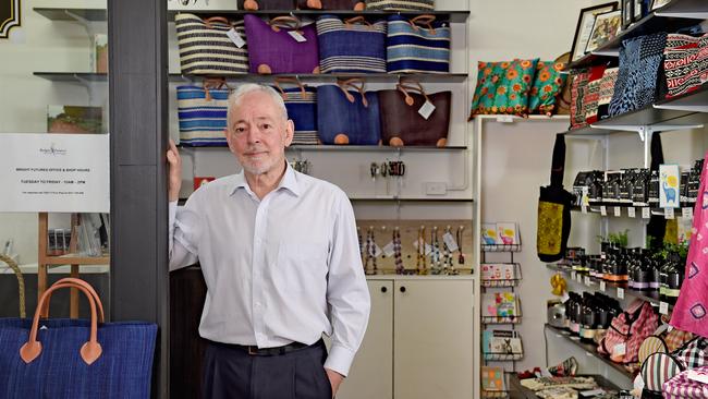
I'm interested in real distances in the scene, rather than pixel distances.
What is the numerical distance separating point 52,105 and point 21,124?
0.10 metres

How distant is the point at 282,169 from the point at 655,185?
175 cm

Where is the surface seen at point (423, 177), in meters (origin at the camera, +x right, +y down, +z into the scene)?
(0.49, -0.16, 5.77)

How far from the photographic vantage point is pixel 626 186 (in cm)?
386

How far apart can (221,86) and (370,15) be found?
111cm

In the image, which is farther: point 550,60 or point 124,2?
point 550,60

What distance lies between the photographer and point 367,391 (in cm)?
525

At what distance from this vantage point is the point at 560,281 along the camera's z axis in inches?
213

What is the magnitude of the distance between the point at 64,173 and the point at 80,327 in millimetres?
426

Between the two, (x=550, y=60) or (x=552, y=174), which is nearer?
(x=552, y=174)

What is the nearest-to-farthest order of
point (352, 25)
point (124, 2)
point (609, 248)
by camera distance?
point (124, 2) < point (609, 248) < point (352, 25)

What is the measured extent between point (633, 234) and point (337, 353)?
257 cm

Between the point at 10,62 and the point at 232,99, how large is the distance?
28.6 inches

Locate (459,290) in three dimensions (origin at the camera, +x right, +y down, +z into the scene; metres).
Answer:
(0.68, 0.59, 5.28)

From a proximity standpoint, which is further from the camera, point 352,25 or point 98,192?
point 352,25

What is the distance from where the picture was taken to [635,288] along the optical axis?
375cm

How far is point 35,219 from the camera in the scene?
2.10 meters

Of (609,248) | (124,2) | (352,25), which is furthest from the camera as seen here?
(352,25)

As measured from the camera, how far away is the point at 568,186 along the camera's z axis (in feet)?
18.8

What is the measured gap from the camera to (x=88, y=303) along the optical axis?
84.4 inches

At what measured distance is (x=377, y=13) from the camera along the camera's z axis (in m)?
5.37

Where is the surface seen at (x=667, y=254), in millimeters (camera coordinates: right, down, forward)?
(1363, 239, 3564)

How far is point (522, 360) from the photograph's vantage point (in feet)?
18.8
